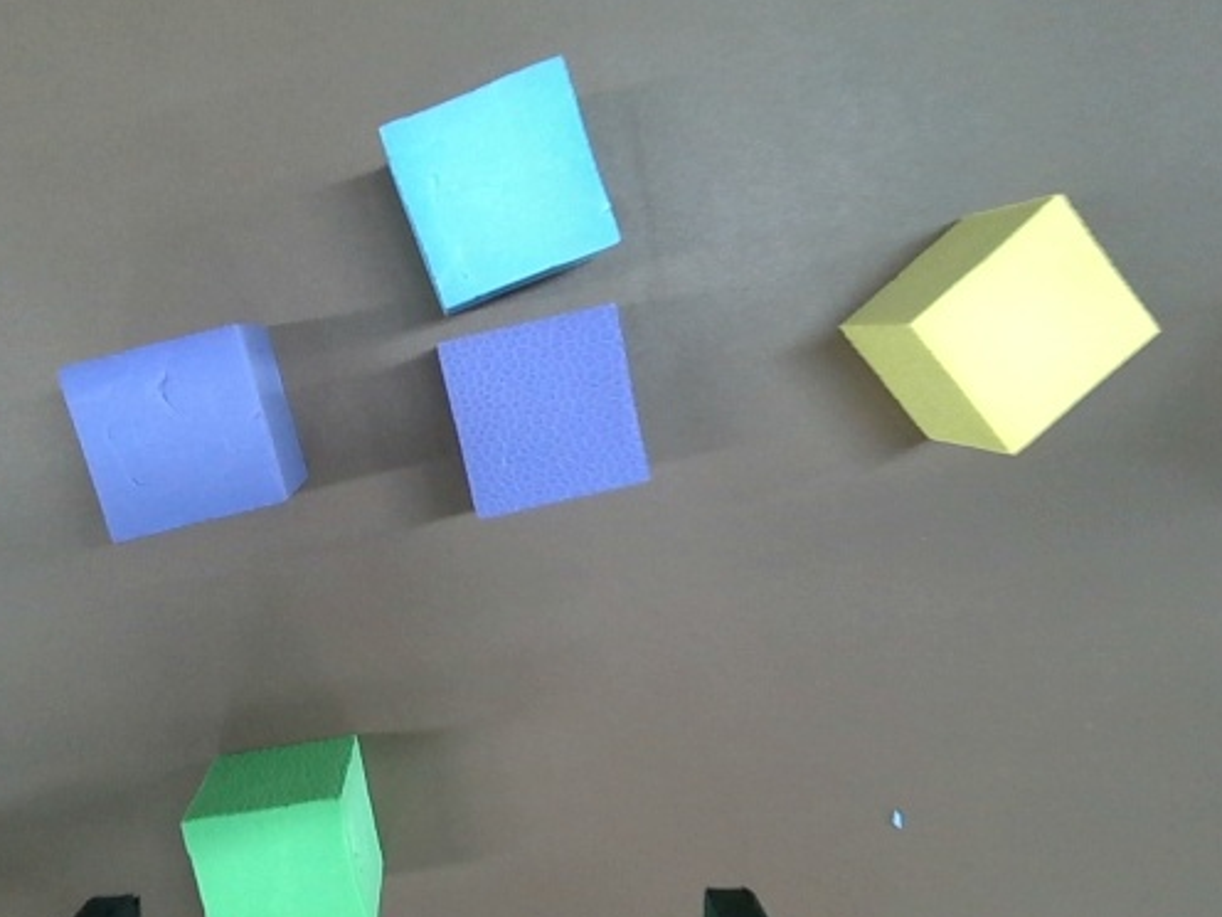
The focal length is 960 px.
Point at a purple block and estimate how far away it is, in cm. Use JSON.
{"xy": [538, 390], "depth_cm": 31.4}
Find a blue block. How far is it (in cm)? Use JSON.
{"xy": [493, 163], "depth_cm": 29.9}
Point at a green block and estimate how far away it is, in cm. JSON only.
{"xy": [279, 827], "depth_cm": 34.3}
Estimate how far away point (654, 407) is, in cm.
37.5
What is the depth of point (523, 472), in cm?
31.9
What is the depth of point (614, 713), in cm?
40.1
